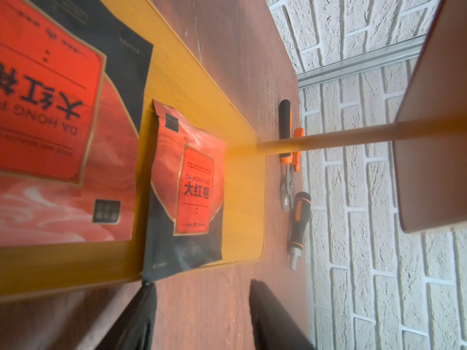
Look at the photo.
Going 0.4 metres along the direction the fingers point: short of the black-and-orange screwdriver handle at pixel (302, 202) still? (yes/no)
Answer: No.
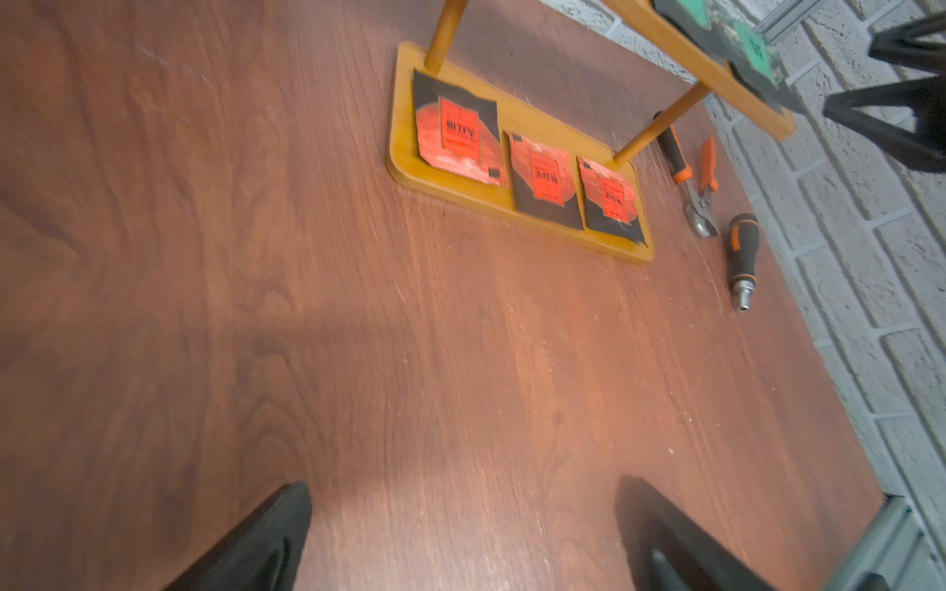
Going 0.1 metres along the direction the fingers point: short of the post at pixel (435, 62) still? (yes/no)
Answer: Yes.
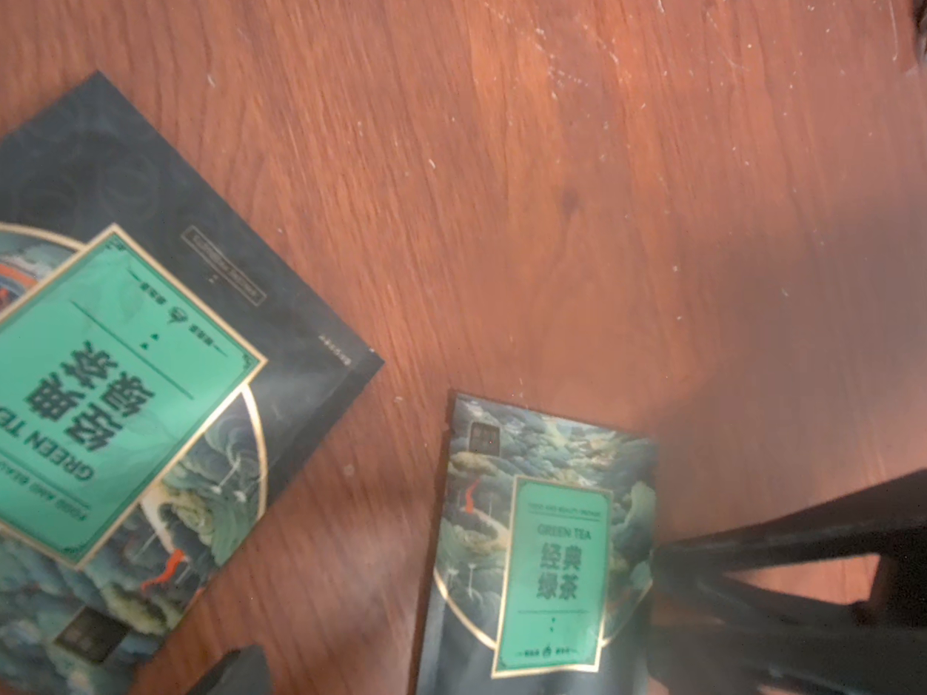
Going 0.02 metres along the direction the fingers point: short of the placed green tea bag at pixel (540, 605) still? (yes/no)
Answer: Yes.
